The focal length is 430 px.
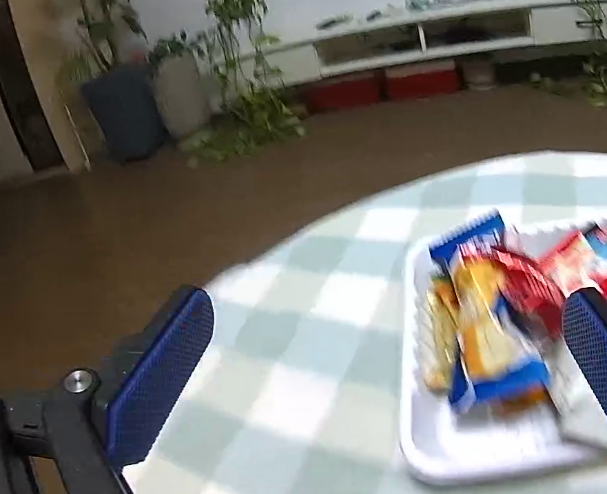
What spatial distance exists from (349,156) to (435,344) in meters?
1.432

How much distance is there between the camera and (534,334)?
23.0 centimetres

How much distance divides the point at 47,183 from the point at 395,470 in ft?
10.450

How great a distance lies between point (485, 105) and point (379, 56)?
56.0 centimetres

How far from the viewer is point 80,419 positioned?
0.232 ft

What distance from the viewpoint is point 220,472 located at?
0.272m

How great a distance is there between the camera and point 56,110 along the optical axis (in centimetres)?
259.6

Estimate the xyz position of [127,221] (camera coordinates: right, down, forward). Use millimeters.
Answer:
(-786, -82, 1798)

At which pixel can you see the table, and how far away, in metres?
(275, 417), 0.298 metres

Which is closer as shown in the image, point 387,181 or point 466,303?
point 466,303

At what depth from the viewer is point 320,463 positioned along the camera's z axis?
25.8 cm

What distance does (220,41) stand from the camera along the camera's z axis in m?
1.918

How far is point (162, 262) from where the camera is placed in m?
1.463

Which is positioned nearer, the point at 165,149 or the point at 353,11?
the point at 353,11

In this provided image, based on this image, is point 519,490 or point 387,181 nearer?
point 519,490

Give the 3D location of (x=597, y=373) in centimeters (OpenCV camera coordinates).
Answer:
(7.1, 3.6, 8.6)

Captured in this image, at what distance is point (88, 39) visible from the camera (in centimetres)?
219.5

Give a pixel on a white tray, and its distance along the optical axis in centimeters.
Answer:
(469,470), 21.6 centimeters

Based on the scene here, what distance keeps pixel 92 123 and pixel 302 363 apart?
2805mm
